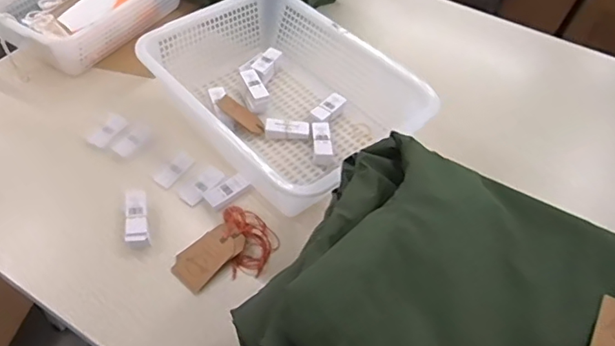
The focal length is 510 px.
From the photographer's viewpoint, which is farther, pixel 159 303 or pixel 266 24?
pixel 266 24

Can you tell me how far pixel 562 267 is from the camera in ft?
2.029

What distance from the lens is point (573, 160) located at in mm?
1205

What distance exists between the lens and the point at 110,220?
2.642 ft

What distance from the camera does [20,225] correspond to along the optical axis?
761 mm

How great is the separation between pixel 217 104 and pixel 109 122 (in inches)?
8.06

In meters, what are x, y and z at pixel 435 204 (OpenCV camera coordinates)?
(0.141, 0.035, 0.601)

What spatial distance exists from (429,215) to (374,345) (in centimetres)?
16.3

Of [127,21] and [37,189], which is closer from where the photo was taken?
[37,189]

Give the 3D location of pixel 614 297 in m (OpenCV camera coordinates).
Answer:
(0.329, 0.134, 0.606)

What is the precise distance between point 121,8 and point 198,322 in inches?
26.87

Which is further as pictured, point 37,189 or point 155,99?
point 155,99

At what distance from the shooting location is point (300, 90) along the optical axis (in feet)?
3.496

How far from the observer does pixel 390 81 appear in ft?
3.166

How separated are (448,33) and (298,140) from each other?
22.97 inches

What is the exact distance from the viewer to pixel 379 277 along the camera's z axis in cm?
54.0

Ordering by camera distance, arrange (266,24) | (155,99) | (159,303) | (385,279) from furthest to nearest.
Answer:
(266,24)
(155,99)
(159,303)
(385,279)

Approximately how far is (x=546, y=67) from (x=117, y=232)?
106.5cm

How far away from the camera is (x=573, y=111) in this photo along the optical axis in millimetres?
1229

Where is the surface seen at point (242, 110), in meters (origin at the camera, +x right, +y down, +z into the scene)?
(-0.129, -0.122, 0.970)

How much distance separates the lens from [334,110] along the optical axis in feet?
3.281

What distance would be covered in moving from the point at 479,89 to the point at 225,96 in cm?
65.8

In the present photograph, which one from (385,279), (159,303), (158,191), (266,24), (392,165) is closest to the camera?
(385,279)
